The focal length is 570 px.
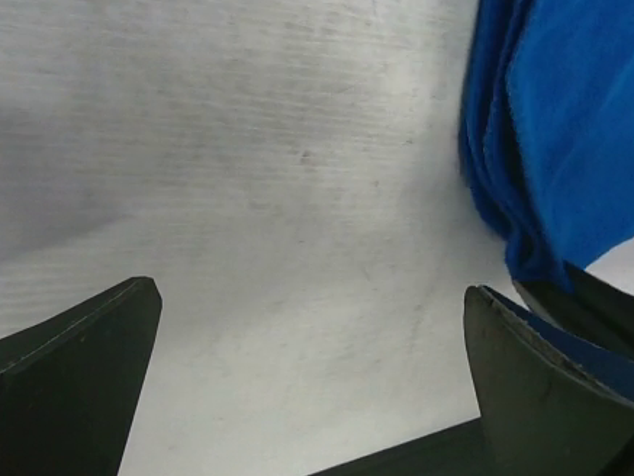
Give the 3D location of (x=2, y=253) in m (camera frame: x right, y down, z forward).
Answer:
(-0.087, 0.004, 0.158)

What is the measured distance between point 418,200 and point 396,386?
11.7 cm

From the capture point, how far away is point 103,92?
149 millimetres

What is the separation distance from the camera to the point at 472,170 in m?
0.24

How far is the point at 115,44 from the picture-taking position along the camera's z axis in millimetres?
145

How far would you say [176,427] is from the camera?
232 millimetres

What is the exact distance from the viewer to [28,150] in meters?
0.15

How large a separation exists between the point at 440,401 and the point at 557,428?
10.37 inches

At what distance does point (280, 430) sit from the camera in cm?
27.1

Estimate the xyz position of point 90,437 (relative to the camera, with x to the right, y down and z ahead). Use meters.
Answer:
(-0.044, 0.039, 0.112)

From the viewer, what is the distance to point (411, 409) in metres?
0.33

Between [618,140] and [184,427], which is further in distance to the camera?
[618,140]

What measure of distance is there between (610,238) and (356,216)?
17.4cm

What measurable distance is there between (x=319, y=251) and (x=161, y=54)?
98 mm

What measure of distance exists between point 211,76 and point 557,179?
16.9cm

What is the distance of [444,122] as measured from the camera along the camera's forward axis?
0.722 feet

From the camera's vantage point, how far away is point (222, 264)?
200 millimetres

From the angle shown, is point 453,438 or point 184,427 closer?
point 184,427

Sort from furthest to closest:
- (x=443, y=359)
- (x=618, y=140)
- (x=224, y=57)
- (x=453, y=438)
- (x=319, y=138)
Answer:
(x=453, y=438) → (x=443, y=359) → (x=618, y=140) → (x=319, y=138) → (x=224, y=57)

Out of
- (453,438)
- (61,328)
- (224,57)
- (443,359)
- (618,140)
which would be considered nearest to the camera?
(61,328)

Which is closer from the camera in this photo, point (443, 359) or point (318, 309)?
point (318, 309)

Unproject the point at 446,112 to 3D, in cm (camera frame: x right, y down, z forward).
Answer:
(5.0, -4.8, 21.8)
